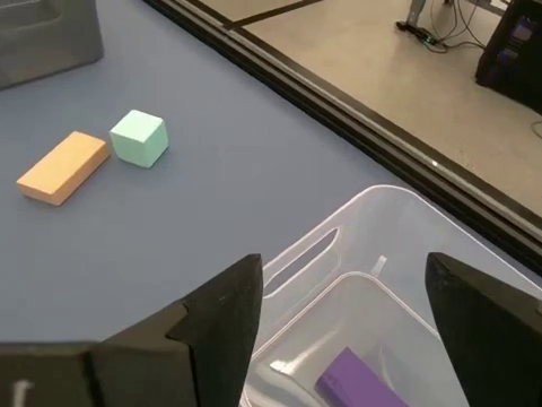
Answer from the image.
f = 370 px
end effector tip to the purple block distance:
12.2 cm
end effector tip to the light teal cube distance:
23.2 cm
end effector tip to the salmon-orange bar distance:
24.3 cm
